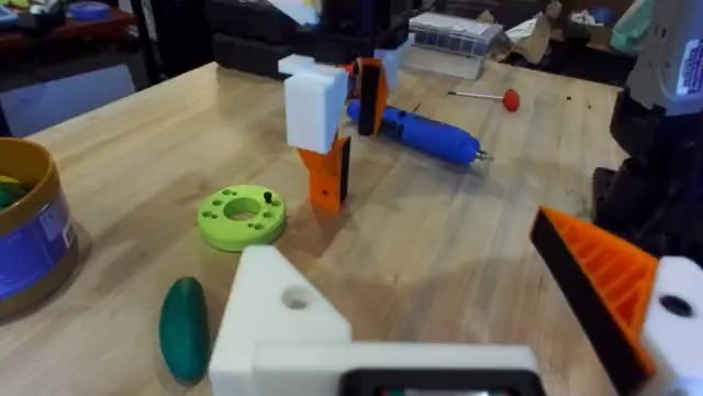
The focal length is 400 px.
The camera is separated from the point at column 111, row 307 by 33.3 cm.
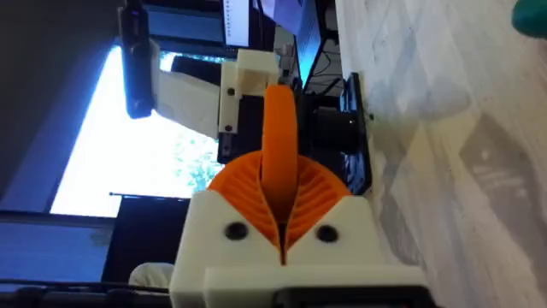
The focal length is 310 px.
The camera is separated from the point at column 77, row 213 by 215.0 cm.
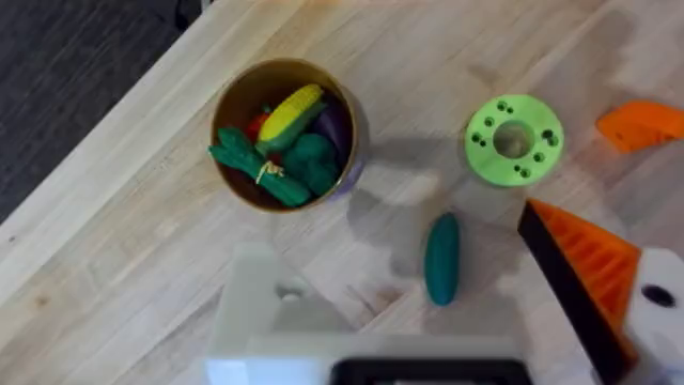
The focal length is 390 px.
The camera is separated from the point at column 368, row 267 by 42.5 cm.
